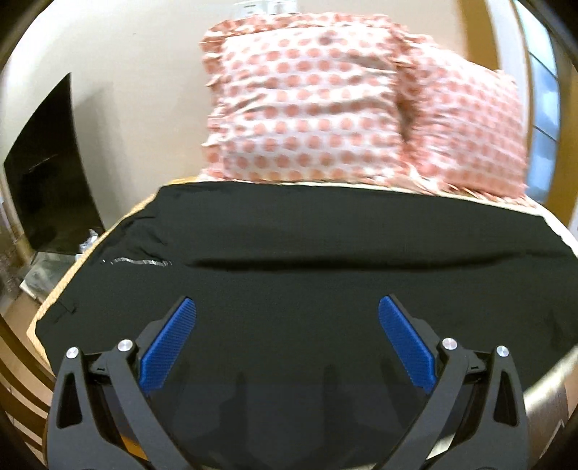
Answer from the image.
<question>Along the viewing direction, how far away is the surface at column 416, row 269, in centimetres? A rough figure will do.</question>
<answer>Looks like 22cm.</answer>
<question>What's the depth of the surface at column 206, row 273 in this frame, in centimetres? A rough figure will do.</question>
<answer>24cm or so.</answer>
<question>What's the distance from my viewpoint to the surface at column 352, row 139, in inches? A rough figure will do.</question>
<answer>Looks like 16in.</answer>
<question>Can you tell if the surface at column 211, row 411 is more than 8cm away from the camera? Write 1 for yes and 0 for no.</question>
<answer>1</answer>
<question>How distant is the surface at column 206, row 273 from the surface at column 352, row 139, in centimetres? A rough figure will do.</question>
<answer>Close to 37cm.</answer>
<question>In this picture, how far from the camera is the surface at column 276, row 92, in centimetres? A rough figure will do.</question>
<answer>40cm, roughly.</answer>
